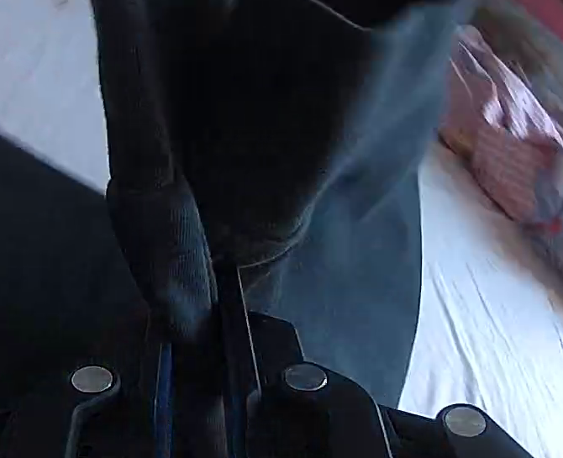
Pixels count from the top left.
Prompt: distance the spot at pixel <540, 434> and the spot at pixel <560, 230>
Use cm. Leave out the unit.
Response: 34.9

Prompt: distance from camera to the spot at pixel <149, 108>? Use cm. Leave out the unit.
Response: 8.3

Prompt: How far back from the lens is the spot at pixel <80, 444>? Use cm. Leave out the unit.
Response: 6.7

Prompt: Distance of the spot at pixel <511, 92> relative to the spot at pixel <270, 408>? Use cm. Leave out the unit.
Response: 87.5

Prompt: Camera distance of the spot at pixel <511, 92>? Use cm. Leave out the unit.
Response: 81.6

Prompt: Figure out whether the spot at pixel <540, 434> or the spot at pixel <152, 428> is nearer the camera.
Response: spot at pixel <152, 428>

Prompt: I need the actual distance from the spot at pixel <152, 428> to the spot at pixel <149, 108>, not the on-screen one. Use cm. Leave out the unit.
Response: 5.1

